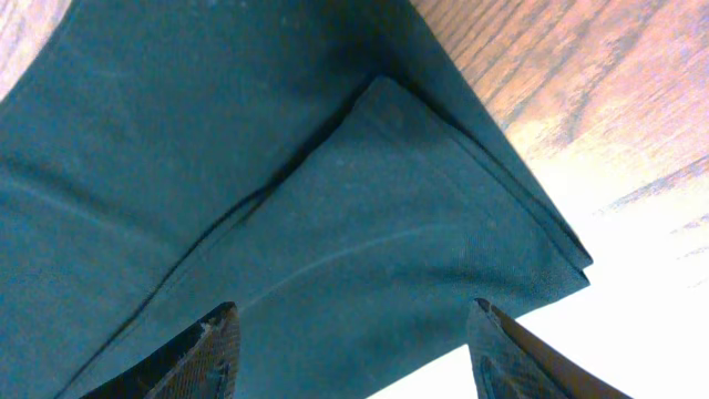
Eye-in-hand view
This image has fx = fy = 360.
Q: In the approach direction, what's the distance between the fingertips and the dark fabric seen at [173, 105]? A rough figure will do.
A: 13 cm.
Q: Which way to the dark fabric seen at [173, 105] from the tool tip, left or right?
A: Left.
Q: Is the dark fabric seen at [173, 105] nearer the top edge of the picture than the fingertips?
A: Yes.
